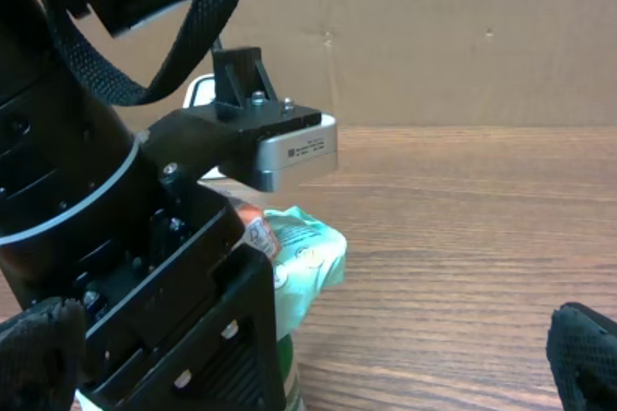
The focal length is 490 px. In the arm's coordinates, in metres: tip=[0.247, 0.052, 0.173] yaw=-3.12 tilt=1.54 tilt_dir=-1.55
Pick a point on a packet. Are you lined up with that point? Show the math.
Packet: pixel (299, 252)
Going straight down, the gripper lands: below the picture
Offset right in the picture ~ -0.015 m
Offset up in the picture ~ 0.100 m
Picture right, in the arm's axes = (cos(yaw), sin(yaw)) = (cos(-3.12), sin(-3.12)) = (-1.000, -0.022)
Picture up, in the arm's axes = (-sin(yaw), cos(yaw)) = (0.022, -1.000)
Move = offset right * picture right + offset up * picture up = -0.015 * (-1.000, -0.022) + 0.100 * (0.022, -1.000) = (0.017, -0.100) m
New position = tip + move = (0.247, 0.052) + (0.017, -0.100) = (0.264, -0.048) m
Length of the move = sqrt(0.017**2 + (-0.100)**2) = 0.101 m
Lined up (within 0.02 m)? 0.101 >= 0.02, so no
